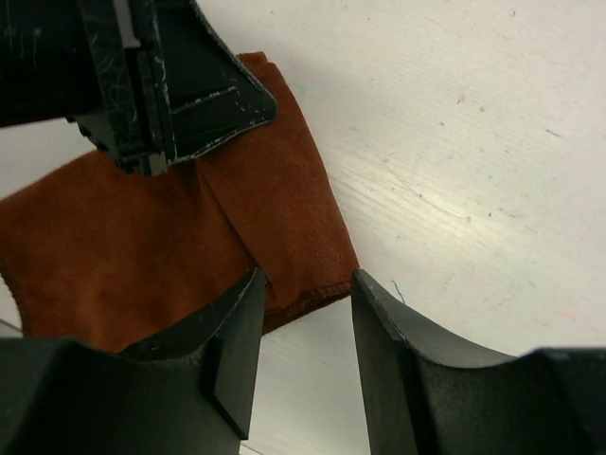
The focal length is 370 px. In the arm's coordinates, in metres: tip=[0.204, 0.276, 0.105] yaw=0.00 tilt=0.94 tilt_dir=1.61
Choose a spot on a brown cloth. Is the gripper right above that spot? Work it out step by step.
Brown cloth: pixel (112, 255)
Spot straight below the gripper: (313, 272)
Error right in the picture ≈ -0.127 m
Error up in the picture ≈ 0.009 m
Picture right, in the arm's axes = (cos(yaw), sin(yaw)) = (cos(0.00), sin(0.00)) = (1.000, 0.000)
Picture up, in the arm's axes = (-sin(yaw), cos(yaw)) = (0.000, 1.000)
Move = error right · picture right + error up · picture up = -0.127 · (1.000, 0.000) + 0.009 · (0.000, 1.000) = (-0.127, 0.009) m
Target = tip + move = (0.204, 0.276) + (-0.127, 0.009) = (0.077, 0.285) m
Distance to move = √((-0.127)² + 0.009²) = 0.127 m
Lined up (within 0.02 m)? 0.127 ≥ 0.02, so no
